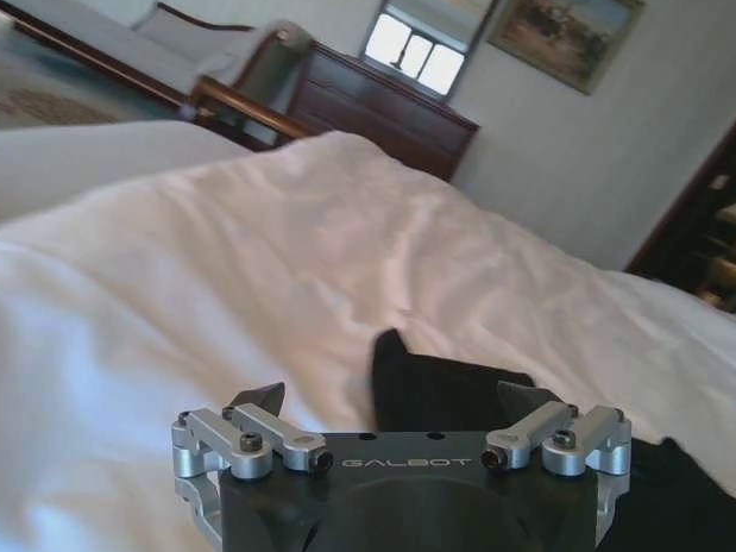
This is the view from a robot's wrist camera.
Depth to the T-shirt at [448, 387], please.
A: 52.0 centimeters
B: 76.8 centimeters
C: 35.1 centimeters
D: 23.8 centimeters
C: 35.1 centimeters

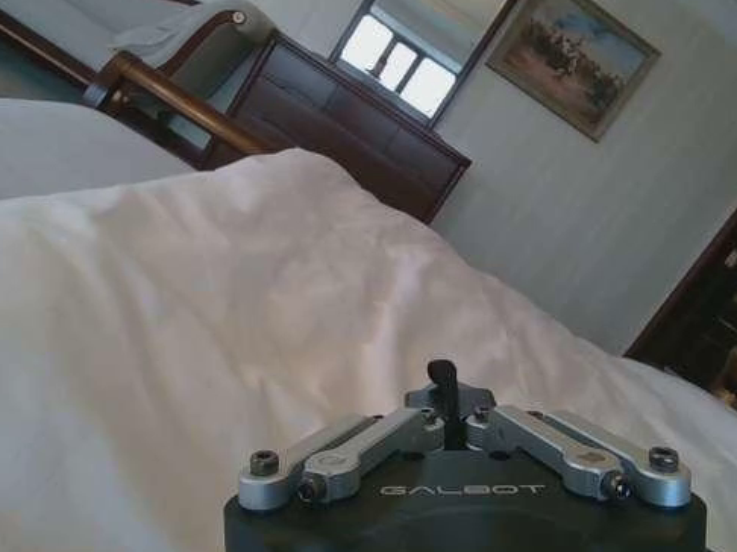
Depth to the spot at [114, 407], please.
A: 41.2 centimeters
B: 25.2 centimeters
B: 25.2 centimeters

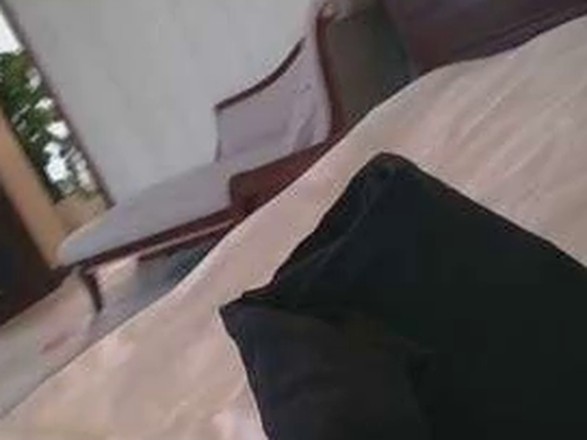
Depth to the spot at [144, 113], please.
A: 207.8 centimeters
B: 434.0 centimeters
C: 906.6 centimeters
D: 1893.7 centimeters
B: 434.0 centimeters

